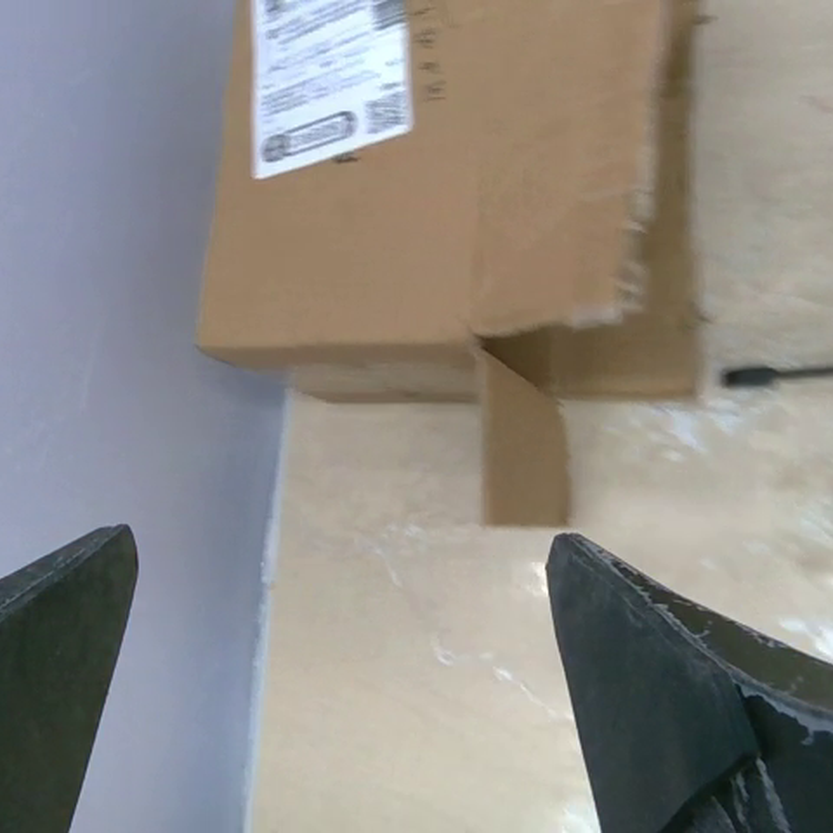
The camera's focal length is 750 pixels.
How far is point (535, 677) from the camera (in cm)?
37.2
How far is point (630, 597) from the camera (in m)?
0.103
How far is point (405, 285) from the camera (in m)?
0.290
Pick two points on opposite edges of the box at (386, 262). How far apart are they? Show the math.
Real size ≈ 23.7 cm
Edge pixels: (207, 262), (693, 262)
Apparent size = 693 - 207 = 486 px
